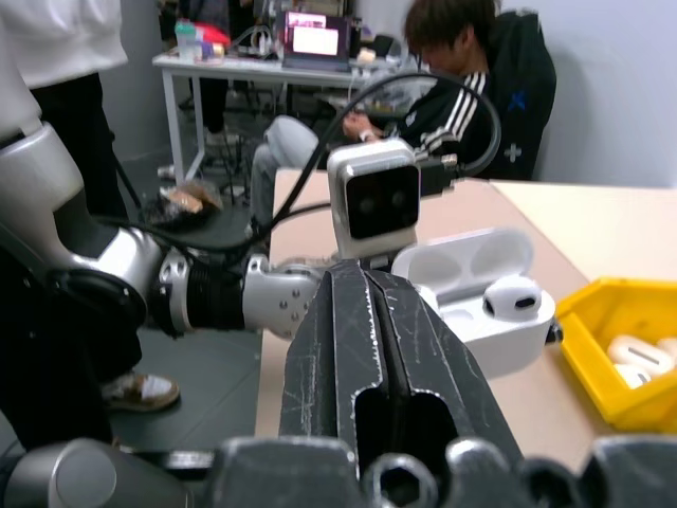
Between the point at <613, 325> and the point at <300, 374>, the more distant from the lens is the point at <613, 325>.
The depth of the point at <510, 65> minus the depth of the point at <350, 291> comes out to 99 cm.
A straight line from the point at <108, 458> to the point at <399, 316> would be 44 cm long.
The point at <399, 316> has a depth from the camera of 7 cm.
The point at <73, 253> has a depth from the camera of 27 cm.
